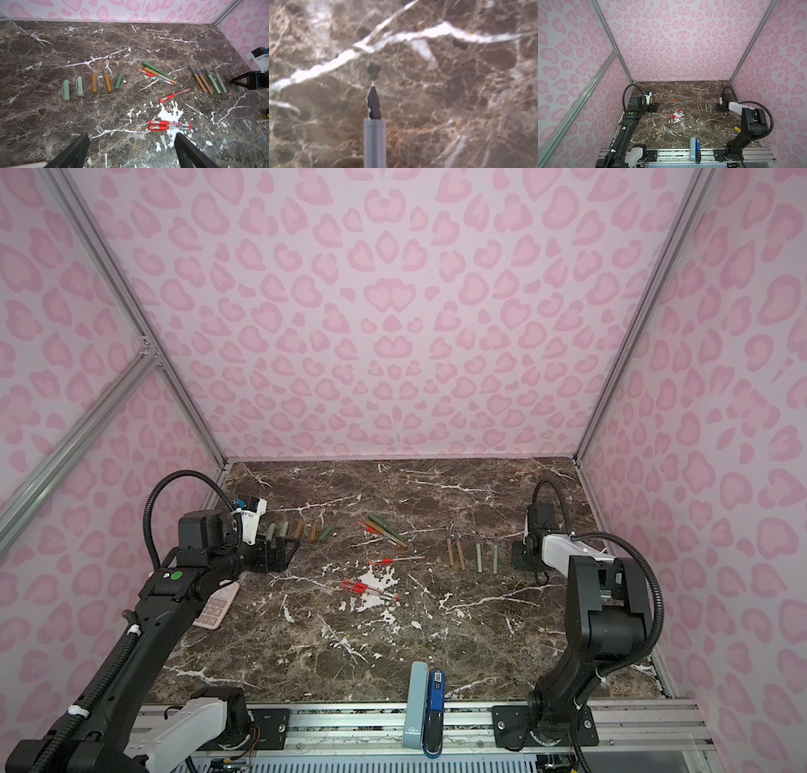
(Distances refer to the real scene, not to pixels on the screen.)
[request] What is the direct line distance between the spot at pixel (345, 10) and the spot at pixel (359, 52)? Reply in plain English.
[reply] Between the spot at pixel (345, 10) and the spot at pixel (359, 52), the distance is 24 mm.
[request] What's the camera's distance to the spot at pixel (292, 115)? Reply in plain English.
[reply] The camera sees the spot at pixel (292, 115) at a depth of 89 mm.
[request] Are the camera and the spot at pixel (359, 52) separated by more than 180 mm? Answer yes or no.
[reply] No
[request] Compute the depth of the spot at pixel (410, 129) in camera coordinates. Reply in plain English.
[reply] The estimated depth of the spot at pixel (410, 129) from the camera is 102 mm.
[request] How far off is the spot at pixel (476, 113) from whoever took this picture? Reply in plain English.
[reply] The estimated depth of the spot at pixel (476, 113) from the camera is 111 mm.
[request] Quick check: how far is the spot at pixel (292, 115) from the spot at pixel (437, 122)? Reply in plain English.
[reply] A straight line from the spot at pixel (292, 115) to the spot at pixel (437, 122) would be 81 mm long.
